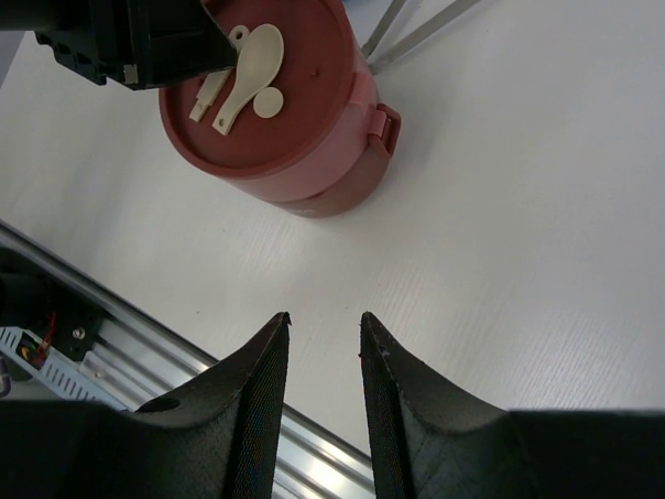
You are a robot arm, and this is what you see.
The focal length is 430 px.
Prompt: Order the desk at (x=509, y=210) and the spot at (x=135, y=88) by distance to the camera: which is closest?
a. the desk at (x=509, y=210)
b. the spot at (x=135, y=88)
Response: b

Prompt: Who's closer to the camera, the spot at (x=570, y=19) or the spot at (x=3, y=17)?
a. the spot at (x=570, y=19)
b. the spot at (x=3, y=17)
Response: b

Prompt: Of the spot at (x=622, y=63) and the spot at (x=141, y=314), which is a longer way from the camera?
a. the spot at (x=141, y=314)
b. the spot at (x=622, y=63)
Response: a

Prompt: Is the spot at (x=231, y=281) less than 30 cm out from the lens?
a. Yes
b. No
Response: b

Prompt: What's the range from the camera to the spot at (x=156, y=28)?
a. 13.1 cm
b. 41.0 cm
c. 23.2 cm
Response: c

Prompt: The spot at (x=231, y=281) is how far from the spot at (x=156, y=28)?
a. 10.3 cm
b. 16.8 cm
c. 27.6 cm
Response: c

